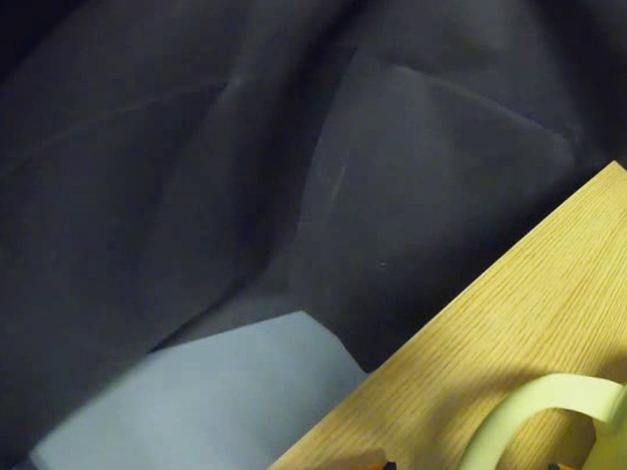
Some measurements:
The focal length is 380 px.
How long would a straight line from the surface at (226, 247) to the wooden table at pixel (549, 318) be?
Options: 69.7 cm | 48.6 cm
48.6 cm
Which has the larger distance to the camera, the wooden table at pixel (549, 318) or the surface at (194, 346)?
Options: the surface at (194, 346) | the wooden table at pixel (549, 318)
the surface at (194, 346)
Give me the depth of the surface at (470, 139).
Options: 11.0 cm | 97.7 cm | 47.2 cm | 22.8 cm
47.2 cm
